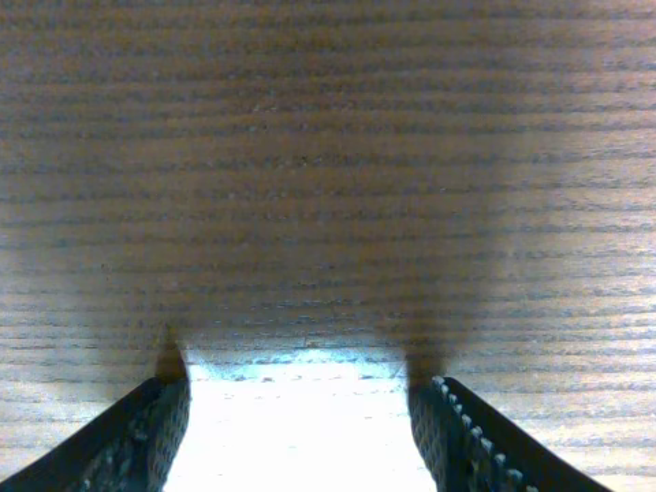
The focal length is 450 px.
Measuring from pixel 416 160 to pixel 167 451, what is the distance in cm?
7.8

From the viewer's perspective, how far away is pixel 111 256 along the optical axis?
0.272ft

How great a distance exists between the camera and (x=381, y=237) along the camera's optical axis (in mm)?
87

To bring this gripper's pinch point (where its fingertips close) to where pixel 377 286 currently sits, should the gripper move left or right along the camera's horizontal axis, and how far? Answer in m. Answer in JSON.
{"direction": "right", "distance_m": 0.017}

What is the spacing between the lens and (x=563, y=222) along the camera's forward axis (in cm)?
9.0

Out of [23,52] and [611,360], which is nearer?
[23,52]

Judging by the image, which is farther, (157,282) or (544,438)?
(544,438)

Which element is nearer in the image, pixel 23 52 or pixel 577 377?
pixel 23 52

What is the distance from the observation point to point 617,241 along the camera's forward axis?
9.3 centimetres

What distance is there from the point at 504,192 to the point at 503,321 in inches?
1.11

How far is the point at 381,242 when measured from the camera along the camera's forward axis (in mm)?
88

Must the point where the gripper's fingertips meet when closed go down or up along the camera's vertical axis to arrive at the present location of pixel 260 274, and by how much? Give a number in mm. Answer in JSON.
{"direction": "up", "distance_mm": 28}

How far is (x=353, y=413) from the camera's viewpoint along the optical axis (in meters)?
0.101

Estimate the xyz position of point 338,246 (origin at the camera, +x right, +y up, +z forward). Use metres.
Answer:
(0.002, 0.000, 0.087)

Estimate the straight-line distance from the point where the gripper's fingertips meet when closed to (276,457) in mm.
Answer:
18

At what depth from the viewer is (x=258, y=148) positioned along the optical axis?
0.260 feet

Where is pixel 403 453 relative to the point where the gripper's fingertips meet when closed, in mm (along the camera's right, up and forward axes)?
(25, -15, 11)

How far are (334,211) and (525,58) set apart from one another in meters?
0.043

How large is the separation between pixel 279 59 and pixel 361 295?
0.047 meters

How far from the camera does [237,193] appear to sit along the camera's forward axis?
0.268 feet

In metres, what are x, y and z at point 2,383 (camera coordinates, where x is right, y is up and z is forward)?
(-0.070, -0.029, 0.090)

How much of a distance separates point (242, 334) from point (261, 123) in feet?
0.140

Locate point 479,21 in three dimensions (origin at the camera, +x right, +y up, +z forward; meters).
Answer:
(0.025, 0.038, 0.076)

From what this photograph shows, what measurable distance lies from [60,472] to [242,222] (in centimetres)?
4.8

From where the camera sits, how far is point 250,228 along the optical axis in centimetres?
8.4
